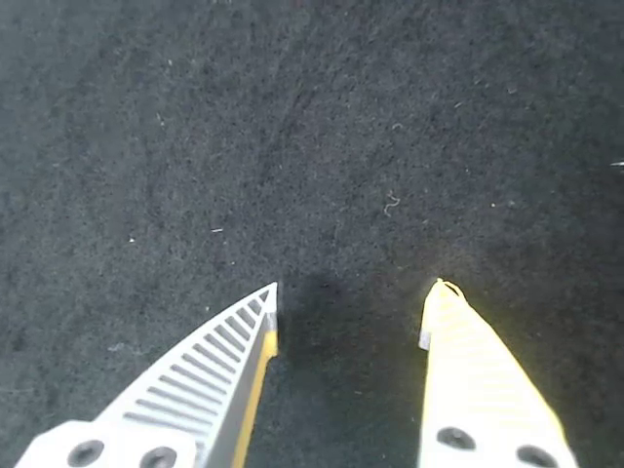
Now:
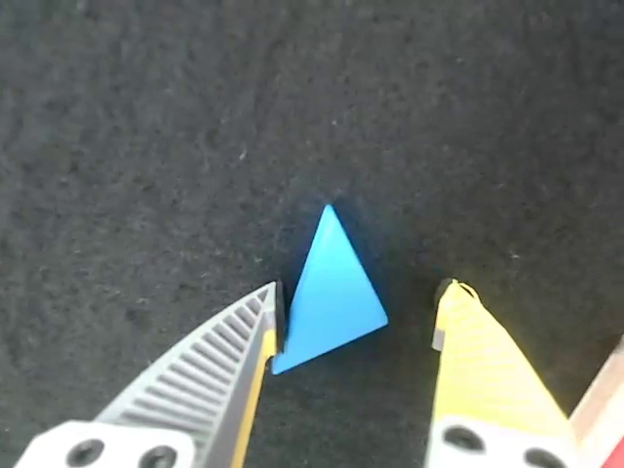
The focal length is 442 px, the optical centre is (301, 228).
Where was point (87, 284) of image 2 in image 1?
[345, 117]
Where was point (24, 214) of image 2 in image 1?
[304, 51]
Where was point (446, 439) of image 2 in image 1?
on the gripper
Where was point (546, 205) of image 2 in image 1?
out of view
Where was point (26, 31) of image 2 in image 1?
out of view
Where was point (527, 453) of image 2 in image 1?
on the gripper
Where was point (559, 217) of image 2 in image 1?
out of view
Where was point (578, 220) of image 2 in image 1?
out of view
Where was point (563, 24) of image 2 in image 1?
out of view
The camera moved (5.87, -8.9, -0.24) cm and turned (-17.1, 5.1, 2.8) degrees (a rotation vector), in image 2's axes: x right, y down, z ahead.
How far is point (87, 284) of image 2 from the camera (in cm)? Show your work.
In image 1: (345, 117)
Lens distortion: small
Corrected for the turn = (345, 117) rotated by (17.1, -5.1, -2.8) degrees = (299, -40)
Shift in y = -40 - 284 = -324 px
Pixels from centre = -40 - 228 = -268 px
Depth = (focal length × move down - pixels from centre × move ahead) / shift = (442 × (-8.9) - (-268) × (-0.24)) / (-324) = (-3933.8 - 64.32) / (-324) = -3998.12 / (-324) = 12.3 cm
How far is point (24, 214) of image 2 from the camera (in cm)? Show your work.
In image 1: (304, 51)
Lens distortion: small
Corrected for the turn = (304, 51) rotated by (17.1, -5.1, -2.8) degrees = (247, -129)
Shift in y = -129 - 214 = -343 px
Pixels from centre = -129 - 228 = -357 px
Depth = (focal length × move down - pixels from centre × move ahead) / shift = (442 × (-8.9) - (-357) × (-0.24)) / (-343) = (-3933.8 - 85.68) / (-343) = -4019.48 / (-343) = 11.7 cm
